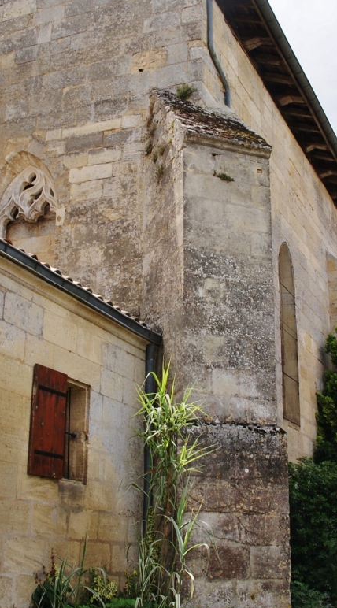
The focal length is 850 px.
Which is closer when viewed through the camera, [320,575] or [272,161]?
[320,575]

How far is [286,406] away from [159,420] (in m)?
4.24

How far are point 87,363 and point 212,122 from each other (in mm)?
2804

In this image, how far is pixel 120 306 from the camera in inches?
324

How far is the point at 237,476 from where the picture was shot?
258 inches

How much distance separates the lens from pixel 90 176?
9036mm

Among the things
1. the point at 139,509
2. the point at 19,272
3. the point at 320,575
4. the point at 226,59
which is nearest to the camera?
the point at 19,272

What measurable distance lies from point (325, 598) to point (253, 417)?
87.0 inches

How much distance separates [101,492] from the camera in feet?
20.7

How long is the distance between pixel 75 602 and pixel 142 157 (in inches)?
181

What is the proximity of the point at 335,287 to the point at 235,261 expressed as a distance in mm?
6487

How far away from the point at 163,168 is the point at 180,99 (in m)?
0.95

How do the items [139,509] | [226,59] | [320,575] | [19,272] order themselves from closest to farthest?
[19,272] < [139,509] < [320,575] < [226,59]

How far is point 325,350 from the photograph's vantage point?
12.4m

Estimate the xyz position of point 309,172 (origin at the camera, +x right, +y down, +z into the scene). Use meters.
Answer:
(2.18, -2.04, 13.10)

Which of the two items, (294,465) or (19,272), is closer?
(19,272)

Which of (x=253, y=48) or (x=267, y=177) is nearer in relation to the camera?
(x=267, y=177)

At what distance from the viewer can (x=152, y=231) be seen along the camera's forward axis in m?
8.00

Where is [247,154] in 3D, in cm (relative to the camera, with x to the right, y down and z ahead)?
(71, -134, 759)

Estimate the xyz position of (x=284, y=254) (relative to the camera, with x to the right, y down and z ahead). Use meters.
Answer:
(1.51, -0.64, 11.03)

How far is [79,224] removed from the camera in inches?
354

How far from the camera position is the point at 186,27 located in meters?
9.00

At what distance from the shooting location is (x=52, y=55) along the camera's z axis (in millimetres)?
9753
